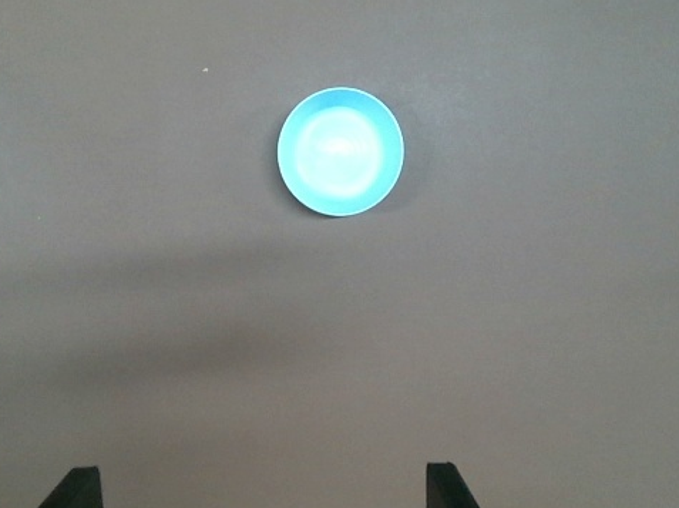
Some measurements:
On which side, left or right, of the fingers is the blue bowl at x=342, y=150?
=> right
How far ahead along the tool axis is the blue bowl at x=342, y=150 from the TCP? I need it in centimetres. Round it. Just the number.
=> 42
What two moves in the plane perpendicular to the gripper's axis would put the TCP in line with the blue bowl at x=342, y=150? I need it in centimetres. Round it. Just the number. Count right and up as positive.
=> (6, 14)
